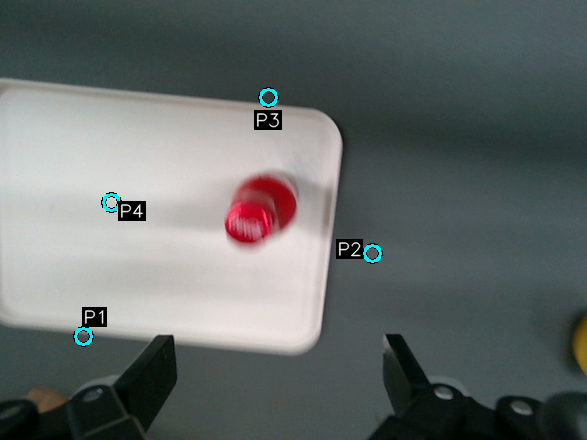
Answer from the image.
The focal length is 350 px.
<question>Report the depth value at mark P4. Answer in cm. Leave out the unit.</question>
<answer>38.5</answer>
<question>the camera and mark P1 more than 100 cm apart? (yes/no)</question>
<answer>no</answer>
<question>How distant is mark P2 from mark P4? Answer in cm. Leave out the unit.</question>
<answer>29.4</answer>
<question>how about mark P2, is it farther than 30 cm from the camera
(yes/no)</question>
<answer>yes</answer>
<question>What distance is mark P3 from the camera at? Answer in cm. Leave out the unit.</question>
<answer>36.8</answer>
